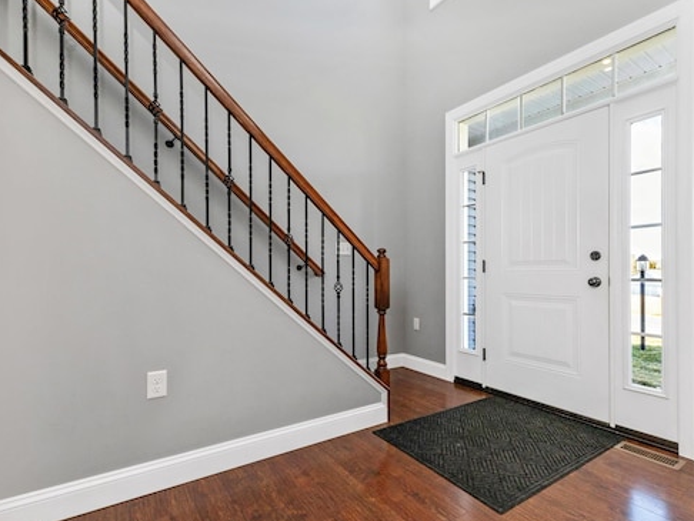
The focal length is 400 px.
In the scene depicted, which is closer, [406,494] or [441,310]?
[406,494]

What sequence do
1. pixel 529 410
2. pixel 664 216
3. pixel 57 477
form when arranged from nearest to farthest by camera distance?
pixel 57 477
pixel 664 216
pixel 529 410

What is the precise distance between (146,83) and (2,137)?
1425mm

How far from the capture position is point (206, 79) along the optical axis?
207cm

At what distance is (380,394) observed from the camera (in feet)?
8.37

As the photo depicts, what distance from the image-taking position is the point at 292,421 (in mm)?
2218

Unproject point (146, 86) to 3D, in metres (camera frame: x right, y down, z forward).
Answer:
(-1.33, -1.17, 2.84)

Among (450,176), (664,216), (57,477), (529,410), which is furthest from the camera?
(450,176)

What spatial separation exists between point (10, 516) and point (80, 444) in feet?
0.95

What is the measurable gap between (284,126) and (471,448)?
8.94 feet

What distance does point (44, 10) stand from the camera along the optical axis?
2451 millimetres

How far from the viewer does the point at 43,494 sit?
5.38 ft

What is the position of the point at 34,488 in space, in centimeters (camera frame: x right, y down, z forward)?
(-119, 88, 163)

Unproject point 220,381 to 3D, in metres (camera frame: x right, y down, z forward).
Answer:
(-0.61, 0.60, 2.03)

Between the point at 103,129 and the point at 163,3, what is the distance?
39.7 inches

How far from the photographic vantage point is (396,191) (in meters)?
3.95

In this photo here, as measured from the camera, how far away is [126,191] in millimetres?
1817

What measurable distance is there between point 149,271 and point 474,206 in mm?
2443

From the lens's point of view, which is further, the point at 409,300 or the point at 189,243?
the point at 409,300

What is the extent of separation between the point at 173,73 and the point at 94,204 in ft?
5.14

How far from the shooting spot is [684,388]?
1.90 m

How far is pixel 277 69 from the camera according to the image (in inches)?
131

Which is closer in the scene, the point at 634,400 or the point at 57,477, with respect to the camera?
the point at 57,477
